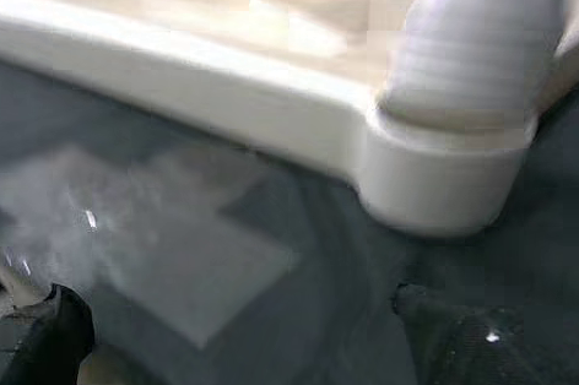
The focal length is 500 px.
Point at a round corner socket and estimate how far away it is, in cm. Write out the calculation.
Pixel: (437, 184)
Endpoints: (360, 169), (514, 179)
Span in pixels = sqrt((514 - 360)^2 + (179 - 169)^2) = 154 px
Real span: about 5.3 cm
Distance = focal length * real span / span in pixels = 500 * 5.3 / 154 = 17.2 cm
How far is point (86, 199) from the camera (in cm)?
22.6
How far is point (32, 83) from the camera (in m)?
0.371
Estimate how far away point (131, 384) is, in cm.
14.7
